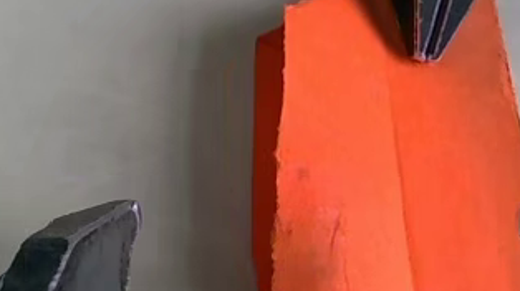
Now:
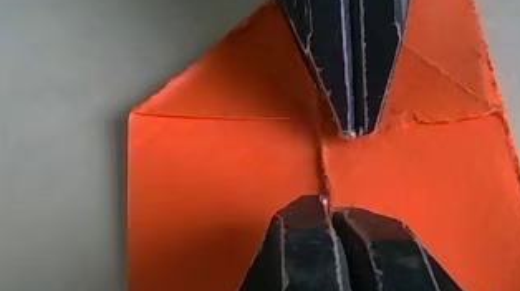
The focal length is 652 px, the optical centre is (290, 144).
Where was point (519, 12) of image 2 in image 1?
[509, 53]
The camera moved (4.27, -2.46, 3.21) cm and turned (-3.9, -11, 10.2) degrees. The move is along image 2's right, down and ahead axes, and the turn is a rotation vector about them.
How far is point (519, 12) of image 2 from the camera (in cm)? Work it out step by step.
In image 1: (509, 53)
Lens distortion: small
Without the rotation = (509, 53) rotated by (3.9, 11, -10.2) degrees = (637, -56)
Parallax in x = 637 - 519 = 118 px
Pixels from centre = 637 - 290 = 347 px
Depth = (focal length * move right - pixels from centre * move ahead) / parallax = (652 * 4.27 - 347 * 3.21) / 118 = (2784.04 - 1113.87) / 118 = 1670.17 / 118 = 14.2 cm
